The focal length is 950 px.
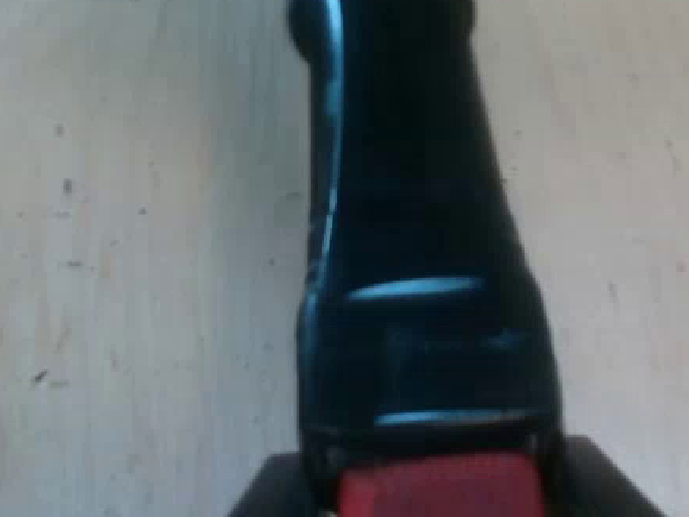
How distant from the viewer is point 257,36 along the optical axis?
0.889 ft

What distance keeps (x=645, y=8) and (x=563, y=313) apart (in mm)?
93

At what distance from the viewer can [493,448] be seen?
97 millimetres

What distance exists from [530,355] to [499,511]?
0.017m

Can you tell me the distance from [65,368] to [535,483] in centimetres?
16.4

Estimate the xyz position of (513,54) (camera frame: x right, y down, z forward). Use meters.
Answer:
(0.046, -0.056, 0.262)

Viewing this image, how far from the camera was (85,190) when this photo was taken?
0.836 feet

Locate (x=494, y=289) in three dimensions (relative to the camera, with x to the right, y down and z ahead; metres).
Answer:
(0.016, 0.003, 0.104)

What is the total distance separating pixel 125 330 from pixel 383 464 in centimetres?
15.2

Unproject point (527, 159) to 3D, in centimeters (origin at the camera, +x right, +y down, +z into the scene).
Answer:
(4.8, -2.6, 24.8)

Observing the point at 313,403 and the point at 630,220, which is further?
the point at 630,220

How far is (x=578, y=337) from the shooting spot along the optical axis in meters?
0.227

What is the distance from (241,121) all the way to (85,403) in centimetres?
8.4

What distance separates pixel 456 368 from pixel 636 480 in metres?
0.132

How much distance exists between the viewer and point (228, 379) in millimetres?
230

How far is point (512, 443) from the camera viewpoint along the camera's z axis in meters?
0.097

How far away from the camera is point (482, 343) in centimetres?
10.0

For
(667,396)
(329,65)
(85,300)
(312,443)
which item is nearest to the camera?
(312,443)

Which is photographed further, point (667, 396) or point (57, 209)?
point (57, 209)

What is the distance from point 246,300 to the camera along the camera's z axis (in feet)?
0.782

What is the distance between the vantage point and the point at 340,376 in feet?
0.329

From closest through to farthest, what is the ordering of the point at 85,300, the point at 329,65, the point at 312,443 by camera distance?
the point at 312,443, the point at 329,65, the point at 85,300

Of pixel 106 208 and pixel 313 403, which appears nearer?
pixel 313 403
